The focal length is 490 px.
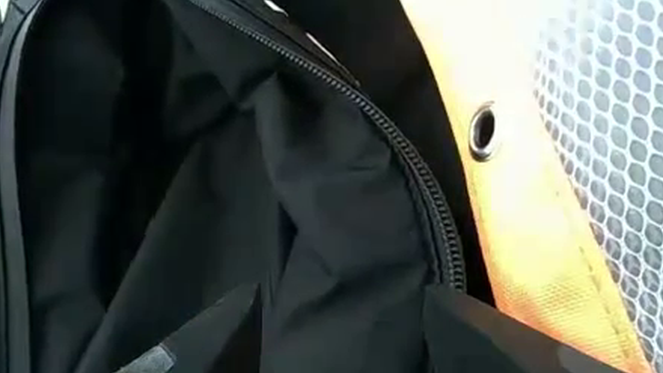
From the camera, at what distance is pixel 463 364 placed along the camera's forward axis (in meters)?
0.086

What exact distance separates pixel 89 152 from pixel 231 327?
6.92 inches

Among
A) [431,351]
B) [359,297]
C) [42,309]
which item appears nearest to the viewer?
[431,351]

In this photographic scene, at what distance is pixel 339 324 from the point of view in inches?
5.66

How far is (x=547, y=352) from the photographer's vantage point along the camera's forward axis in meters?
0.072

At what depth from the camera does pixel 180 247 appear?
0.205m

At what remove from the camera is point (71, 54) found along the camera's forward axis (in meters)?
0.213

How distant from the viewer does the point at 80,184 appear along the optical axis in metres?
0.216

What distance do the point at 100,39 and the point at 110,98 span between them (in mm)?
26

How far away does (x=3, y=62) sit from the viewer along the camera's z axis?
0.201 metres

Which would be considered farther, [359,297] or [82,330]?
[82,330]

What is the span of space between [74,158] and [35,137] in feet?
0.059

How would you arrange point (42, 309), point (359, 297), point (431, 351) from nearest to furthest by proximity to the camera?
point (431, 351)
point (359, 297)
point (42, 309)

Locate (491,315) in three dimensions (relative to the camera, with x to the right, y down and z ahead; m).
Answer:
(0.029, 0.023, 0.087)

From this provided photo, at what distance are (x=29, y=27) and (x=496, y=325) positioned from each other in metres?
0.218

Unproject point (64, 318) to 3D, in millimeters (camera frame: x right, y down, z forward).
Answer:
(-113, 55, 195)

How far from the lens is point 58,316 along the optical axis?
194mm

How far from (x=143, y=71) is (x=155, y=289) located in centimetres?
10.3

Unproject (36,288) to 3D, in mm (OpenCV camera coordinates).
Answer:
(-124, 43, 194)

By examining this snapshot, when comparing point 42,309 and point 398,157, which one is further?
point 42,309

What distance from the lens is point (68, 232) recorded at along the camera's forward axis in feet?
0.684
